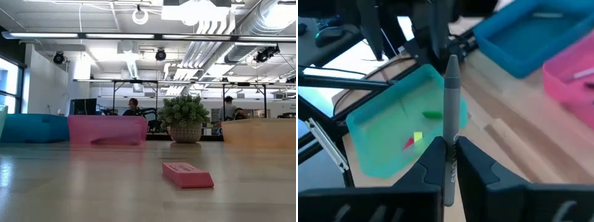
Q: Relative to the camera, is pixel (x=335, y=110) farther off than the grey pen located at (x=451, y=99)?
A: Yep
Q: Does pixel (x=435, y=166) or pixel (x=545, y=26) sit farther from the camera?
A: Pixel (x=545, y=26)
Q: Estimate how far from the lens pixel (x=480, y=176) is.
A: 6.5 cm
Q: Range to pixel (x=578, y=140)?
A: 38.7 cm
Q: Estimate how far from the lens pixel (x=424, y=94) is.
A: 54.7 cm
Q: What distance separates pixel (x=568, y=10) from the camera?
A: 55.4 cm
